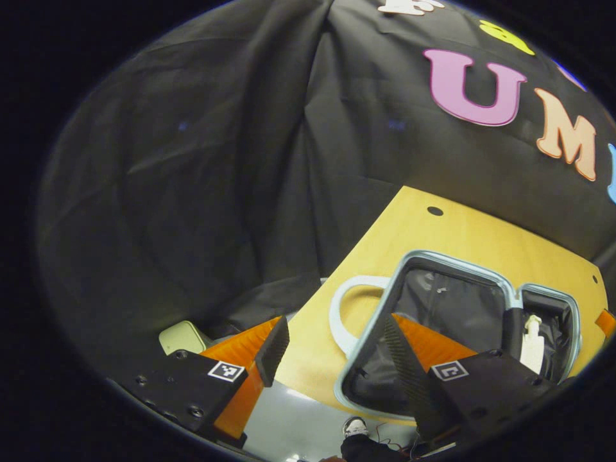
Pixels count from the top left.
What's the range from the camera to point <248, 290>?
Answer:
About 0.838 metres
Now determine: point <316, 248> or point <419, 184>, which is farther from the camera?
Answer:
Point <316, 248>
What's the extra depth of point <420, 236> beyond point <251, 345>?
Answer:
About 0.348 metres
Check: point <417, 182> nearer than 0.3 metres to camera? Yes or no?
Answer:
No
